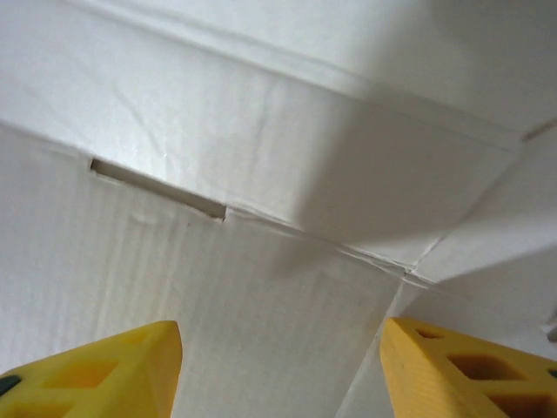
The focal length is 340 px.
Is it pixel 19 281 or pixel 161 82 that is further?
pixel 19 281

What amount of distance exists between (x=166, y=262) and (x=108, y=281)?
0.021 m

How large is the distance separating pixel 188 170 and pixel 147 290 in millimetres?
40

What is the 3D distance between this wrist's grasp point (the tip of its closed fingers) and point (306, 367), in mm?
18

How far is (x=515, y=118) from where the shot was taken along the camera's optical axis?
79 millimetres

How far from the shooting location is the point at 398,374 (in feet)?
0.269

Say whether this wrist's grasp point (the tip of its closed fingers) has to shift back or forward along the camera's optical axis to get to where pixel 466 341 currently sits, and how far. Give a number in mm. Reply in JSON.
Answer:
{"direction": "back", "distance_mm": 19}

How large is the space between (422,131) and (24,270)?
0.126 meters

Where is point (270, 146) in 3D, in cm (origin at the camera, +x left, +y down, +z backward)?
(0.1, -1.6, -8.9)

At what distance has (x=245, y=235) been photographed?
0.096 m

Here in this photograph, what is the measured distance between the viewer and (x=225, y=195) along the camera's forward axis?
0.094m

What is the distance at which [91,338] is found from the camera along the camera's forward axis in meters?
0.112

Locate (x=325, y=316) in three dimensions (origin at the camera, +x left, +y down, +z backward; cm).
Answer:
(-1.4, 3.0, -9.8)

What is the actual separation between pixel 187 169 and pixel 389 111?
0.054 metres

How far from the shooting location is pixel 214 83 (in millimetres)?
88

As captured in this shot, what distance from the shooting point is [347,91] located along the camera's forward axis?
8.3cm

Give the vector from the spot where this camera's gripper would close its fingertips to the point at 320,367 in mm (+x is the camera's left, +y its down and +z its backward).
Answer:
(-12, 12, -9)

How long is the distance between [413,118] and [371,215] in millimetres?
26

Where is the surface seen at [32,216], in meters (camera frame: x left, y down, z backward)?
(0.075, 0.002, -0.105)

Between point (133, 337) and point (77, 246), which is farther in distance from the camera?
point (77, 246)

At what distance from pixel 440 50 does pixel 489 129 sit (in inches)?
0.85

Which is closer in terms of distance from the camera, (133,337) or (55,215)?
(133,337)

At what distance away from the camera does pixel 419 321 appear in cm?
8.5

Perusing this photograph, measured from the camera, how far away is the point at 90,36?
0.090m

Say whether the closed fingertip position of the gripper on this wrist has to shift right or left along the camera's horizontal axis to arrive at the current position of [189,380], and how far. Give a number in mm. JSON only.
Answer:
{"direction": "left", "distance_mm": 29}
